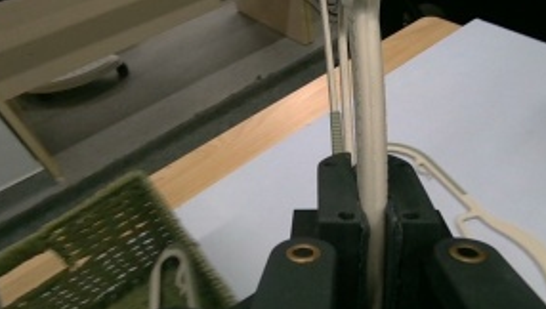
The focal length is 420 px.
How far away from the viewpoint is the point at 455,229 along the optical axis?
411 mm

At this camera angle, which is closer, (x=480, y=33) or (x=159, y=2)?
(x=480, y=33)

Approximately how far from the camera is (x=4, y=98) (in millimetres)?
1330

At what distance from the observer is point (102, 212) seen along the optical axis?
1.213 ft

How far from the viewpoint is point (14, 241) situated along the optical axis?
4.411 feet

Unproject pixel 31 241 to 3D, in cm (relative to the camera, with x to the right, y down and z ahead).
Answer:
(-18.8, 6.9, 34.5)

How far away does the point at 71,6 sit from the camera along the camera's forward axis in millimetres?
1305

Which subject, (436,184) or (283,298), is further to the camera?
(436,184)

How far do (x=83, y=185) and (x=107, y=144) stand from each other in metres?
0.204

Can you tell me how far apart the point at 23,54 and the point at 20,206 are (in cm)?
49.4

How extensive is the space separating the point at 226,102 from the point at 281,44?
1.480ft

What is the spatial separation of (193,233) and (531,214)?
365 millimetres

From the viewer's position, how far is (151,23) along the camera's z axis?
1467 mm

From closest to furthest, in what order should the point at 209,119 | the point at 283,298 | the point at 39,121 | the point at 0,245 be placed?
the point at 283,298 → the point at 0,245 → the point at 209,119 → the point at 39,121

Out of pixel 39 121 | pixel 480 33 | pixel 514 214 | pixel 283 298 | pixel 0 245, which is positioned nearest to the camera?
pixel 283 298

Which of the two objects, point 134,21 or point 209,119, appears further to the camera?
point 209,119

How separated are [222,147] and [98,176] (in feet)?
3.413

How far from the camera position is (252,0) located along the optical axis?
2.041 m

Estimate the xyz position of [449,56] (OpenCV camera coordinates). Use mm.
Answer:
(281, -156, 633)

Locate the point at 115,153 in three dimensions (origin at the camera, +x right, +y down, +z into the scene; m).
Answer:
(-0.559, -0.002, 1.559)

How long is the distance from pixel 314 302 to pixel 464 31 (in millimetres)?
733

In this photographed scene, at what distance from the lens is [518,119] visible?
20.07 inches

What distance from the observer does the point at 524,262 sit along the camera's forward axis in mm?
372
